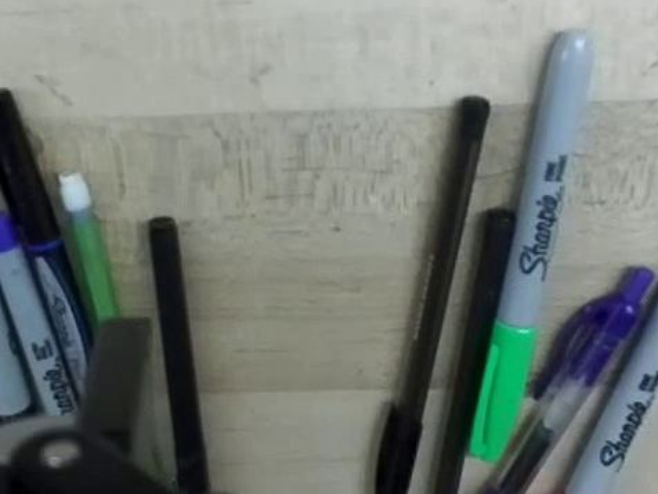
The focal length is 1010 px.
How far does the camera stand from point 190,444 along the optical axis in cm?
32.2

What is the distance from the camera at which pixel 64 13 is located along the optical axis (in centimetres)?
26.7

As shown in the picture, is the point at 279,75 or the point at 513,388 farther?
the point at 513,388

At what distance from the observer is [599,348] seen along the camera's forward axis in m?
0.315

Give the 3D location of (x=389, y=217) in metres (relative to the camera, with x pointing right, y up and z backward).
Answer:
(0.017, 0.008, -0.298)

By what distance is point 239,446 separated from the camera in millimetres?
331

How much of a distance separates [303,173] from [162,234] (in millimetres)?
44

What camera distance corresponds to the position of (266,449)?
1.089 feet

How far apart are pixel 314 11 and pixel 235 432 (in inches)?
5.45

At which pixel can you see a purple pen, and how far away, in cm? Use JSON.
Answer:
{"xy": [548, 424], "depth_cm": 32.7}

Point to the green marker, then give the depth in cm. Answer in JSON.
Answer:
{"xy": [535, 244], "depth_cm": 29.3}

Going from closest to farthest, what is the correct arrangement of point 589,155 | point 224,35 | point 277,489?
point 224,35 < point 589,155 < point 277,489

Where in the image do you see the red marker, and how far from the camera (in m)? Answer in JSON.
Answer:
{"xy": [625, 424], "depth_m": 0.323}

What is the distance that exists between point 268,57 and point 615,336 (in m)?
0.134

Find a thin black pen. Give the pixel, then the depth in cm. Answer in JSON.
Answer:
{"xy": [467, 396], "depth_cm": 32.0}

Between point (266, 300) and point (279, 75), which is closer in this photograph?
point (279, 75)

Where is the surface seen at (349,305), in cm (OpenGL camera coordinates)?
(0.6, -1.8, -31.0)

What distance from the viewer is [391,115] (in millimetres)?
285

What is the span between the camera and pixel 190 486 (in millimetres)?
328

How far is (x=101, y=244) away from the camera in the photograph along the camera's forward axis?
0.294 meters

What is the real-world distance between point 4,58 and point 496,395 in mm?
175
